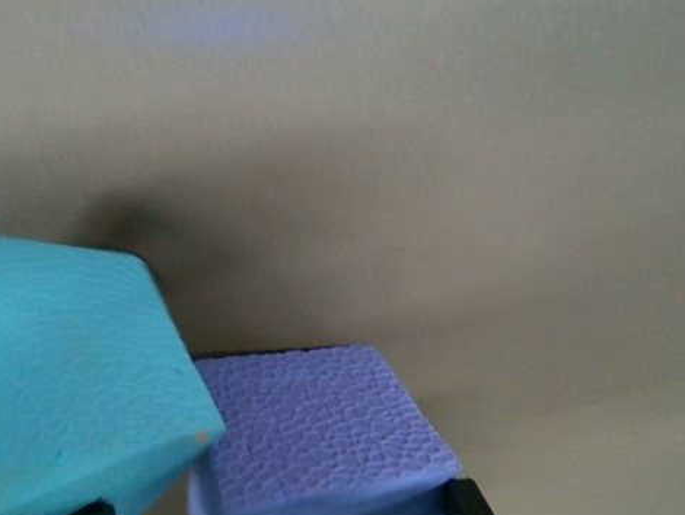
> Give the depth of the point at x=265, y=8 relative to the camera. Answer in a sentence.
The camera is separated from the point at x=265, y=8 by 14 cm.
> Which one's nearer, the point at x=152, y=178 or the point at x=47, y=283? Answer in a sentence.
Between the point at x=152, y=178 and the point at x=47, y=283, the lens is nearest to the point at x=47, y=283.
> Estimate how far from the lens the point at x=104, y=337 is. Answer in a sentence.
The point at x=104, y=337 lies at roughly 13 cm from the camera.
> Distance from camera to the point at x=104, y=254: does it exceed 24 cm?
no
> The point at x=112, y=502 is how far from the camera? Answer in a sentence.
Along the camera's viewing axis, the point at x=112, y=502 is 13 cm out.
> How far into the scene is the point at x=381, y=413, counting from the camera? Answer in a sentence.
Along the camera's viewing axis, the point at x=381, y=413 is 15 cm out.
